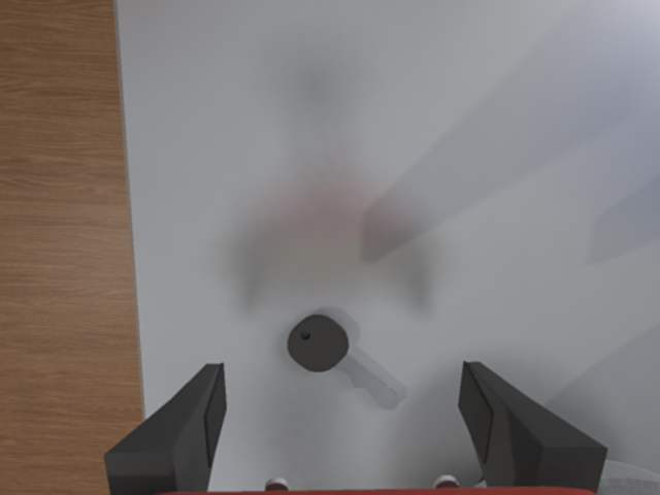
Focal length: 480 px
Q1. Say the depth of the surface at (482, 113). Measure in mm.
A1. 159 millimetres

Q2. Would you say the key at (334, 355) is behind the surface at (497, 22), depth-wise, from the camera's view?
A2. yes

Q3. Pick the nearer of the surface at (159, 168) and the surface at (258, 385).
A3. the surface at (159, 168)

